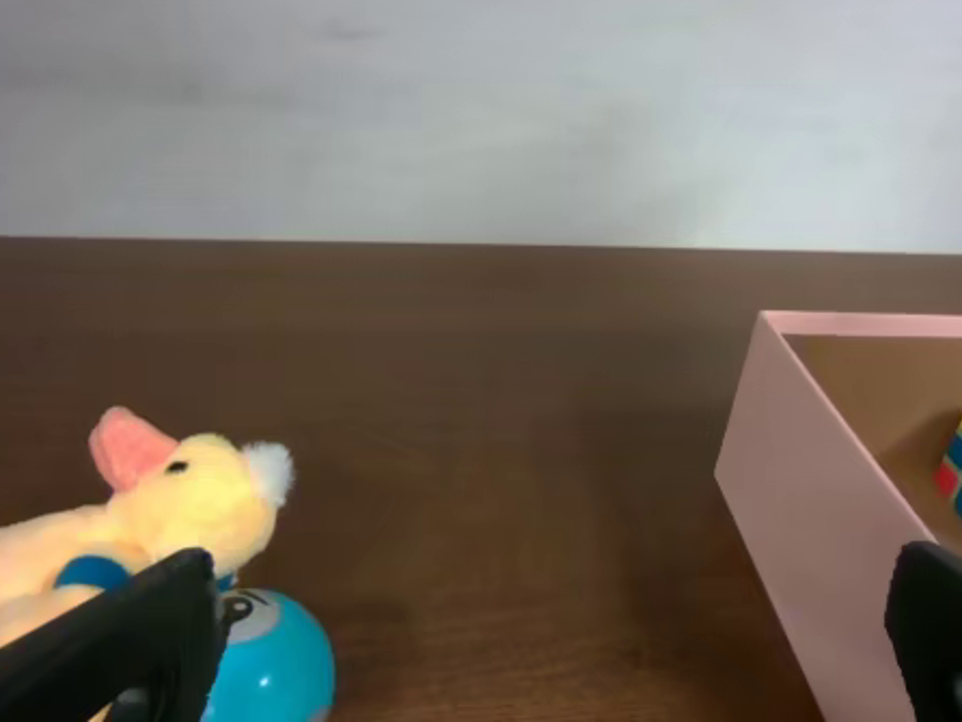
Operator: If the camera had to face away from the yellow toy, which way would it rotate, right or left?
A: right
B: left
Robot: A: right
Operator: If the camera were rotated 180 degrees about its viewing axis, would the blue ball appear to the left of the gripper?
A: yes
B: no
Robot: B: no
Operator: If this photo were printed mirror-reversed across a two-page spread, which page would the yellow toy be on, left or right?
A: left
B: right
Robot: B: right
